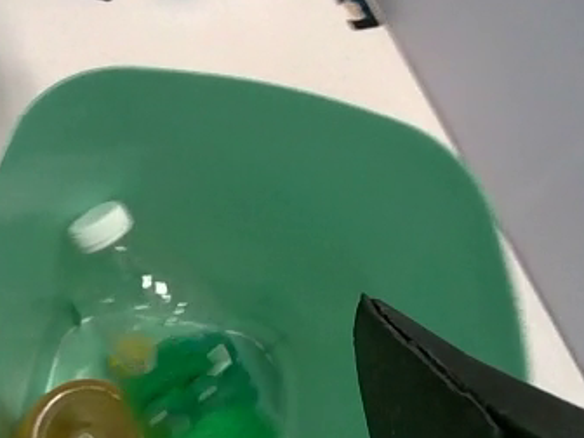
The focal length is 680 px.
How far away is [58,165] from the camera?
29.2cm

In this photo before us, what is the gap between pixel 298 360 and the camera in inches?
18.40

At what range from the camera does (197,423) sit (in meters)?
0.405

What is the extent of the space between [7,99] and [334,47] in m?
0.312

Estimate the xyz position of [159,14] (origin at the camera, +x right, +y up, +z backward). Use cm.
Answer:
(-12.5, 19.1, -62.9)

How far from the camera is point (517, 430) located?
0.081 m

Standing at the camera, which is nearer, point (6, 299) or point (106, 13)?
point (6, 299)

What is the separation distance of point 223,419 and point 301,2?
44.1 cm

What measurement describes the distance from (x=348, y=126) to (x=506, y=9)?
0.330m

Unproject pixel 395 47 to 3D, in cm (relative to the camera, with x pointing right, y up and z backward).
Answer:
(10.0, 16.9, -69.7)

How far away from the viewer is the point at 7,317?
1.018 ft

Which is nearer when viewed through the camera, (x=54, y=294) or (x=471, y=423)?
(x=471, y=423)

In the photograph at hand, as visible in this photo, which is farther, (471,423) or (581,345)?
(581,345)

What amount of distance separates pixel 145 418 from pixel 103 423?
1.02 inches

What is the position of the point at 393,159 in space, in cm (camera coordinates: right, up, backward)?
(4.5, 2.7, -31.7)

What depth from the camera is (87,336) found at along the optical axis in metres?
0.465

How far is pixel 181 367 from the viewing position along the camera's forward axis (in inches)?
16.80

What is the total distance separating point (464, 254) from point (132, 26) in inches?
16.65

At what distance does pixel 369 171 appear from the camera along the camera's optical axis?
32.6cm

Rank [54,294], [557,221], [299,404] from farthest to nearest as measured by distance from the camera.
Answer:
[557,221] → [299,404] → [54,294]

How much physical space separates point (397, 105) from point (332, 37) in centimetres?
9.3

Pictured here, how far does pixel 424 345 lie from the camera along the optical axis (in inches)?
4.54

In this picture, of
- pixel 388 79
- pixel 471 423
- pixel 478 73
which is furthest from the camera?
pixel 388 79
